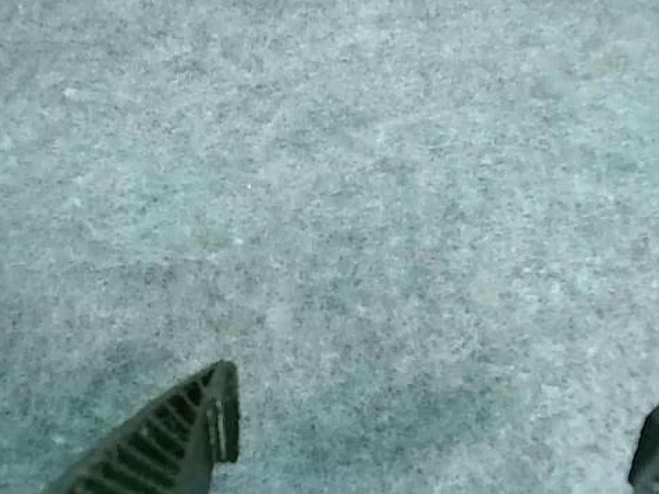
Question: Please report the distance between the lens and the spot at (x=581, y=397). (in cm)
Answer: Roughly 15.6 cm.

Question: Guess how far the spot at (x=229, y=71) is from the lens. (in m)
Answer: Roughly 0.189 m.

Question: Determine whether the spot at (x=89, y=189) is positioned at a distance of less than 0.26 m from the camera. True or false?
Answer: True.

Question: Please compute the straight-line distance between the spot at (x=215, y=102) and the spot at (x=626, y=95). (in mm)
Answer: Roughly 121 mm.

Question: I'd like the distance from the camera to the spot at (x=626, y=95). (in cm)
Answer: Roughly 19.0 cm.

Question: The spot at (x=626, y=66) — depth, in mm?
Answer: Roughly 194 mm.

